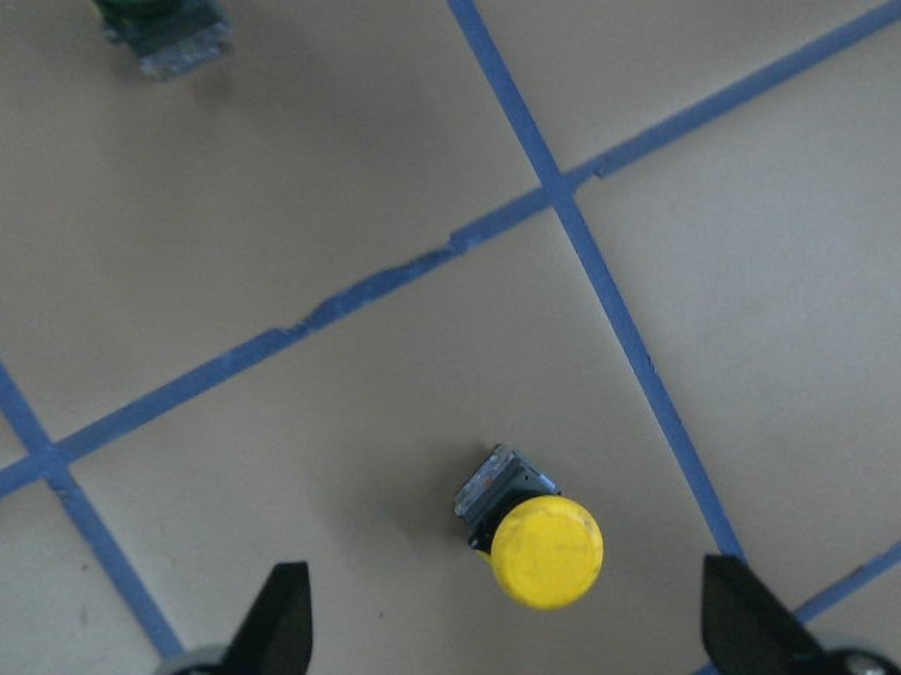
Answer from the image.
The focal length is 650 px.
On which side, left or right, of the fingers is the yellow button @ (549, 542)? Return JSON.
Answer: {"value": "right"}
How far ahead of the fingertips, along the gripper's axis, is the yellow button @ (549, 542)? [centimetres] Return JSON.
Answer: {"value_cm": 5.8}
